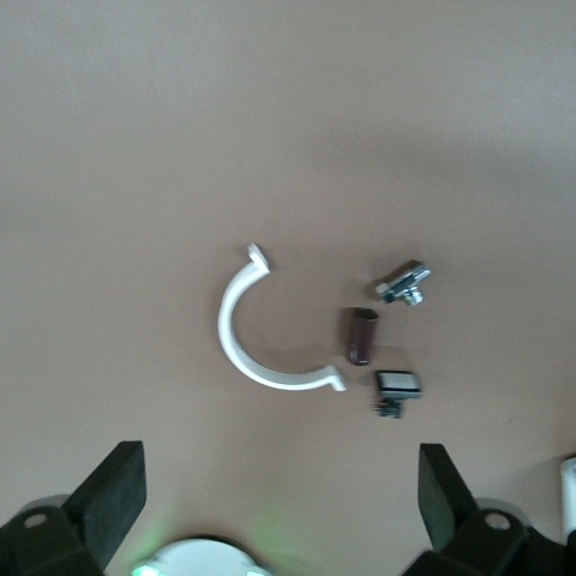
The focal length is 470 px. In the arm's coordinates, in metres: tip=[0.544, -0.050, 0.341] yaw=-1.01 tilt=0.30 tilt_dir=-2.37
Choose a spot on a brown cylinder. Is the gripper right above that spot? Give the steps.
Brown cylinder: pixel (364, 317)
Spot straight below the gripper: (278, 227)
Gap right in the image: about 0.091 m
Gap up in the image: about -0.098 m
Image right, in the arm's axes = (cos(yaw), sin(yaw)) = (cos(-1.01), sin(-1.01)) = (0.532, -0.847)
Image up, in the arm's axes = (-sin(yaw), cos(yaw)) = (0.847, 0.532)
Move = gap right * image right + gap up * image up = 0.091 * (0.532, -0.847) + (-0.098) * (0.847, 0.532) = (-0.035, -0.129) m
Goal = tip + move = (0.544, -0.050) + (-0.035, -0.129) = (0.509, -0.179) m
Length of the move = sqrt((-0.035)^2 + (-0.129)^2) = 0.134 m
Lined up (within 0.02 m)? 0.134 >= 0.02, so no
